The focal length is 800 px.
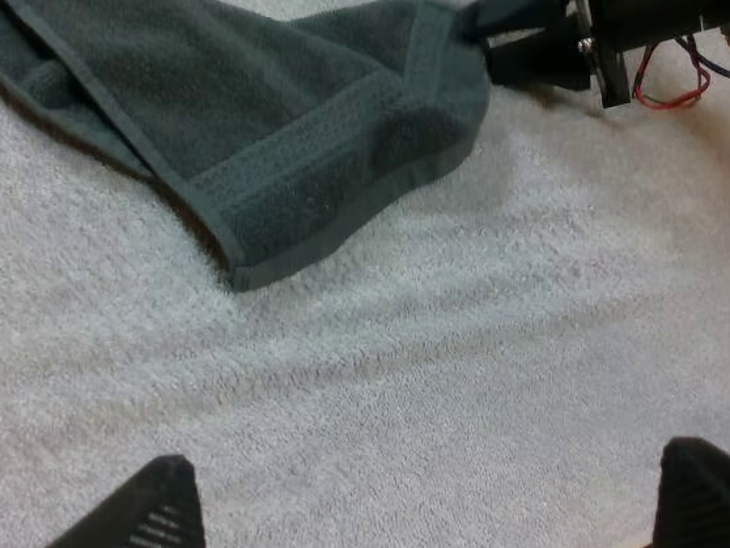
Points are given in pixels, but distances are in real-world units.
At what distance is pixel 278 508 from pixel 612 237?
29.6cm

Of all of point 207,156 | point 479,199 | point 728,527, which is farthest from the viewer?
point 479,199

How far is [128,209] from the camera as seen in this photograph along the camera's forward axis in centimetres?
38.6

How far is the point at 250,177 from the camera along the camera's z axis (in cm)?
42.0

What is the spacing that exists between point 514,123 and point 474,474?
242 mm

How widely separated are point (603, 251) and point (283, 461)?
0.872 ft

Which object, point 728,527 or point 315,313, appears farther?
point 315,313

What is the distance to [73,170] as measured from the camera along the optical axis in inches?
15.06

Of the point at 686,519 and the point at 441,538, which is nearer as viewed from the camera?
the point at 686,519

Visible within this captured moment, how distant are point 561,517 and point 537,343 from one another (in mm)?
99

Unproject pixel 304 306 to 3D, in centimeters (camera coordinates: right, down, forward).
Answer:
(-3.1, 1.7, 40.4)

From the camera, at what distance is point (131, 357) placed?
1.168ft

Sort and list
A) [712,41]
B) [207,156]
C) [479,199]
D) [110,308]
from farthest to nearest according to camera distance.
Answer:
[712,41], [479,199], [207,156], [110,308]

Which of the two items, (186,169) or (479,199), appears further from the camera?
(479,199)

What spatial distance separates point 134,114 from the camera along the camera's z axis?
398 millimetres

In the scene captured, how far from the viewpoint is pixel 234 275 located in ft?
1.292

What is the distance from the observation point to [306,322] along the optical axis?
40.1 cm

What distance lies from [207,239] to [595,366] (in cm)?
24.0

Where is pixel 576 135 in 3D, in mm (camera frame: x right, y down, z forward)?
(147, -96, 554)

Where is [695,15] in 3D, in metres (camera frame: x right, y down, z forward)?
(0.190, -0.149, 0.460)

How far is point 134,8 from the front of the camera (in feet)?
1.372

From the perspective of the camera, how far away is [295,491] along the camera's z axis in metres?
0.362

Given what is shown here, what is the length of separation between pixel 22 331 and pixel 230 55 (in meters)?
0.186
